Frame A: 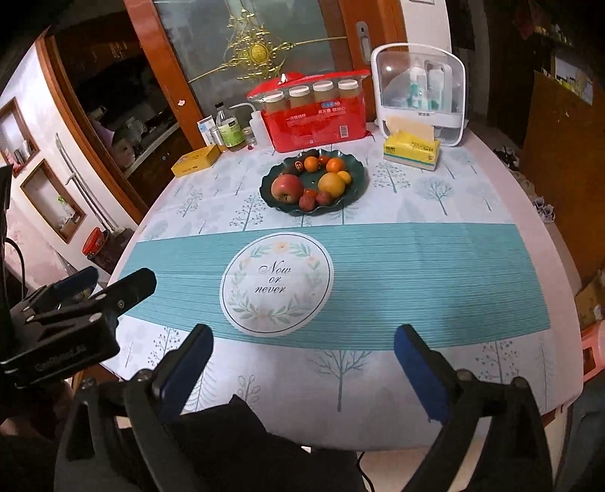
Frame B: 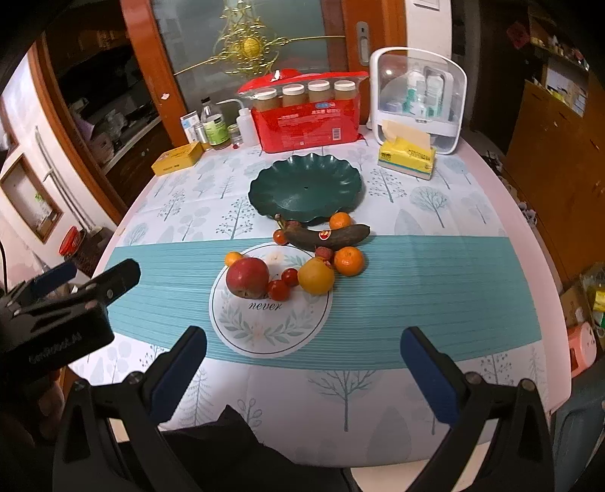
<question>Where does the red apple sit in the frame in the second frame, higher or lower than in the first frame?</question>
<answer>Lower.</answer>
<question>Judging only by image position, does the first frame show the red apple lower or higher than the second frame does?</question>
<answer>Higher.</answer>
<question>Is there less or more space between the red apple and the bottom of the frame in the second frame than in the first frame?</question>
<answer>Less.</answer>
